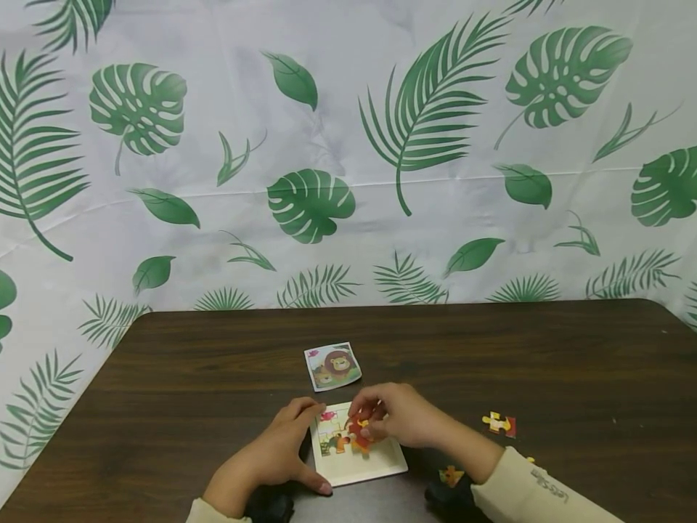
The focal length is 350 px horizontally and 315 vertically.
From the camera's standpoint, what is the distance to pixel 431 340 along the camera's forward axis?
2.046ft

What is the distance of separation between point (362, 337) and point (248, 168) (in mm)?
376

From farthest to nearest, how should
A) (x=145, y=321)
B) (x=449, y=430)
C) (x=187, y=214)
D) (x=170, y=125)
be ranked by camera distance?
1. (x=145, y=321)
2. (x=187, y=214)
3. (x=170, y=125)
4. (x=449, y=430)

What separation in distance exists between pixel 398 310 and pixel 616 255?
414 mm

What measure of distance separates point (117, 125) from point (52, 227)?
19.0 cm

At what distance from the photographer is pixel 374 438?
43.4 cm

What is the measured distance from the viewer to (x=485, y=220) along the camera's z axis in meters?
0.617

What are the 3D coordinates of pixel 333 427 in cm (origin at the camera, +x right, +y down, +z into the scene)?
(-2.1, 25.0, 47.0)

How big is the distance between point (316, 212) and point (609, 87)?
463mm

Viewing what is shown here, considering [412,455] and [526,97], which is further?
[526,97]

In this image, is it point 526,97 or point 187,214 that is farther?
point 187,214

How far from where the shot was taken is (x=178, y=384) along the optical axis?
52.9 centimetres

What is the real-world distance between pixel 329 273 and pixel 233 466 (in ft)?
1.266

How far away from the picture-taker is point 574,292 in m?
0.705

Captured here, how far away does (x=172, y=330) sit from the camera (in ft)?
2.093

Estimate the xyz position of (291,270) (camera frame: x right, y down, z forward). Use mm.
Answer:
(-110, 19, 656)

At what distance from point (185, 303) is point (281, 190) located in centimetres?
33.1

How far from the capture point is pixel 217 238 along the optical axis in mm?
614

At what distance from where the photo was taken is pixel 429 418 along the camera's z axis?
0.370 metres

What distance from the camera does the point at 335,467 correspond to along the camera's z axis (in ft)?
1.406

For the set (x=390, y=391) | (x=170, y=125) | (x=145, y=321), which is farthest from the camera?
(x=145, y=321)

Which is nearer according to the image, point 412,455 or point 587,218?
point 412,455

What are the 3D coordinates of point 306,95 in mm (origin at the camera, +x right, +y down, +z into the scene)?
(-61, -261, 490)
